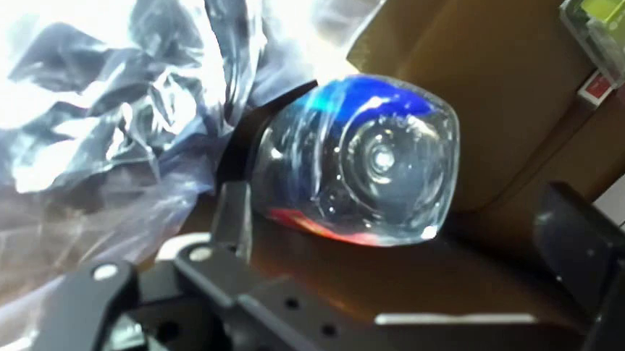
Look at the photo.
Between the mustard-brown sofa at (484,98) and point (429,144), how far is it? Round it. Approx. 0.16 m
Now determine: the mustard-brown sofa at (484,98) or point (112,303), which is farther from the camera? The mustard-brown sofa at (484,98)
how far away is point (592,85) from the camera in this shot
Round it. Approx. 0.38 m
